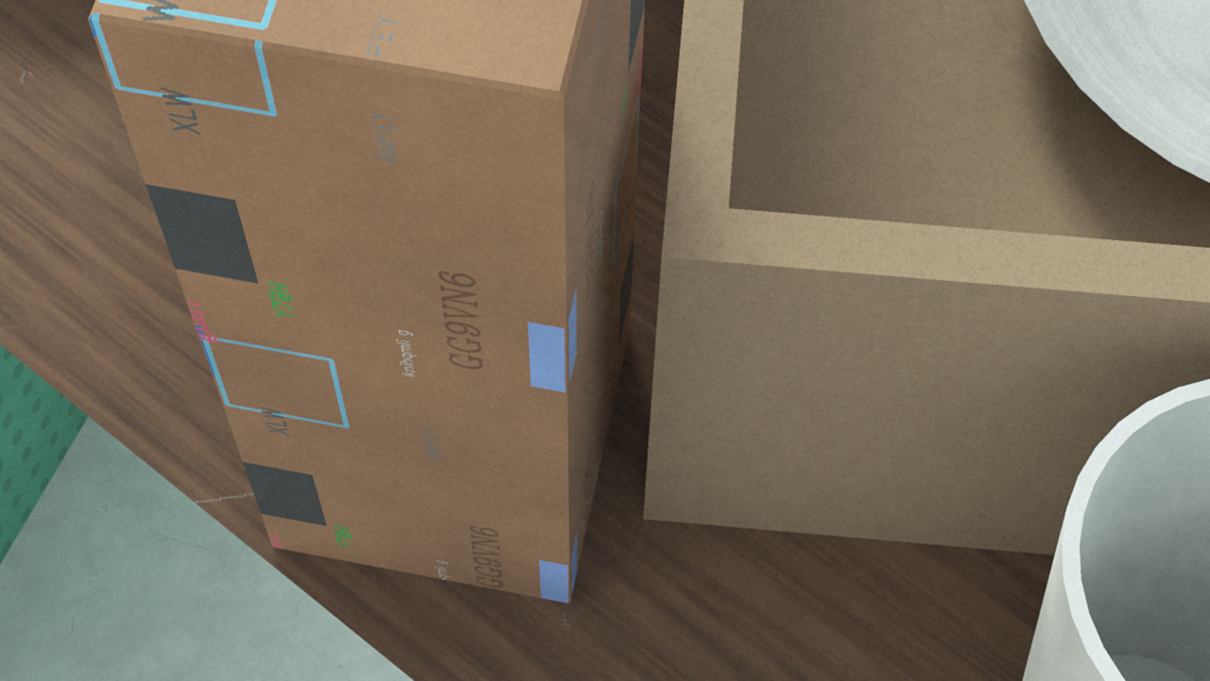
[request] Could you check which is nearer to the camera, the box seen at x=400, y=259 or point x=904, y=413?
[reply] The box seen at x=400, y=259.
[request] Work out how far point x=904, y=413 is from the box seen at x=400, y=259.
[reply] 12.5 cm.
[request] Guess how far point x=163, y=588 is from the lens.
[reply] 143.1 cm.
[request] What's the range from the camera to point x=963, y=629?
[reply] 46.0 cm.
